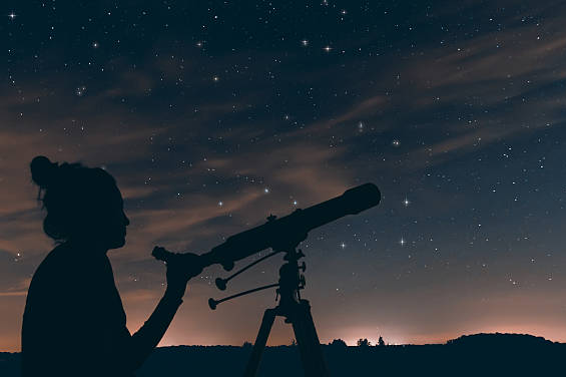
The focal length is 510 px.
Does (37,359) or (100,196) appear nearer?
(37,359)

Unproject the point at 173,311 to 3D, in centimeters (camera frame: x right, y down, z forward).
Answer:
(-68, 76, 318)

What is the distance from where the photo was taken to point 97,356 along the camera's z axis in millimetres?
2477

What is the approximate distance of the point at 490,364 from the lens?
11.1 m

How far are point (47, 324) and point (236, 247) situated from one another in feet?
6.18

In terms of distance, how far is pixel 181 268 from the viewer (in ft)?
11.5

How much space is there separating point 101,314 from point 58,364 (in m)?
0.29

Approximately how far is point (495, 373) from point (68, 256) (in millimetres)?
10499

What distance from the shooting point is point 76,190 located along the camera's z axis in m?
2.95

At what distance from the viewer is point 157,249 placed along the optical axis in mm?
3589

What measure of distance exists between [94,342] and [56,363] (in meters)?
0.19

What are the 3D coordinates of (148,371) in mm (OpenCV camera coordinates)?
(-3021, 4117, 11582)

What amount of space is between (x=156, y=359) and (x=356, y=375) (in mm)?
4623

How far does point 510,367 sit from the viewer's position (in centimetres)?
1086

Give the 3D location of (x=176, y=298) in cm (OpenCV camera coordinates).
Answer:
(-68, 70, 327)

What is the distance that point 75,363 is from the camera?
2.43 m

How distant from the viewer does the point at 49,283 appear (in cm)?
250

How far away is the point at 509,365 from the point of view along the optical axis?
1093cm

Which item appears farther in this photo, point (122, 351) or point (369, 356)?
point (369, 356)

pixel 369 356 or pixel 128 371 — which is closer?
pixel 128 371

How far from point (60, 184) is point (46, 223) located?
25cm

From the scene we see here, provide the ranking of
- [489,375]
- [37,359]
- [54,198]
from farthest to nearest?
[489,375] → [54,198] → [37,359]

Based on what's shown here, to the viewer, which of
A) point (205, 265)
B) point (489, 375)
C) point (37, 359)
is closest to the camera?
point (37, 359)
